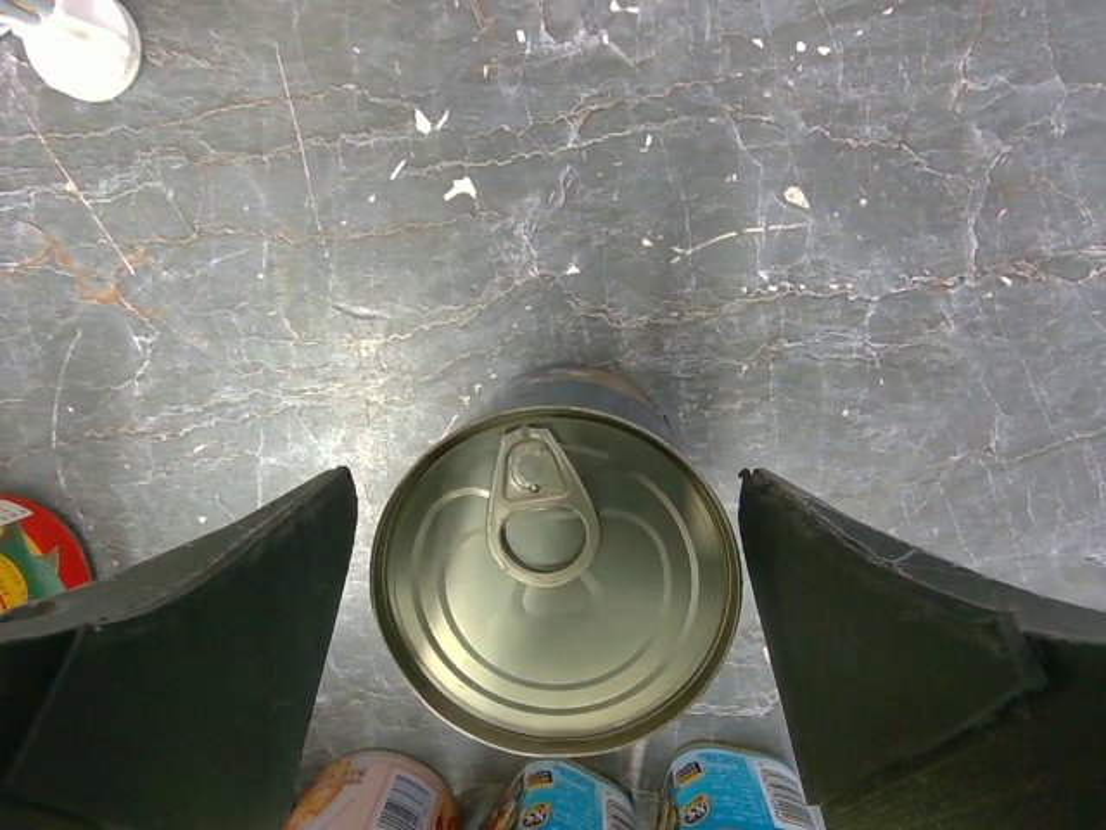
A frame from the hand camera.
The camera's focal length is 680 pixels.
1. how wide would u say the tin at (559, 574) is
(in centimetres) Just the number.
7.3
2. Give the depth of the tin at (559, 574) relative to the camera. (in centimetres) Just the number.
13.6
